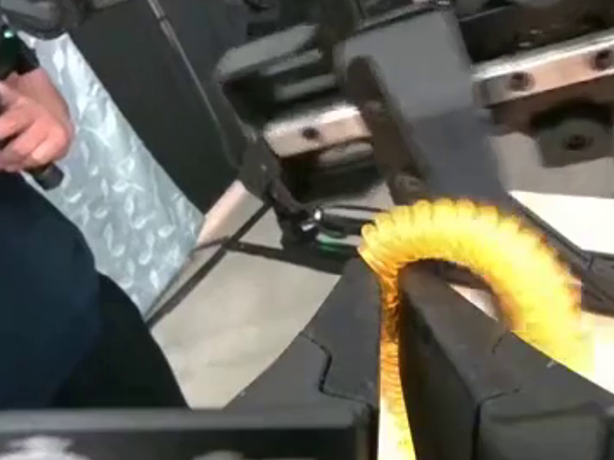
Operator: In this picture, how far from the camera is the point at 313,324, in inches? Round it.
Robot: ~3 inches
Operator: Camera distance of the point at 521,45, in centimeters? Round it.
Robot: ~13 centimeters
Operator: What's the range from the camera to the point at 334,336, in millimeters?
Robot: ~74 millimeters
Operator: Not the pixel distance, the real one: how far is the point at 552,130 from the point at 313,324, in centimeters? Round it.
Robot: ~10 centimeters
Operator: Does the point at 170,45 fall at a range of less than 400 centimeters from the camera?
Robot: yes
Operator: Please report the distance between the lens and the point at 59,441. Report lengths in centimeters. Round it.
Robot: ~4 centimeters
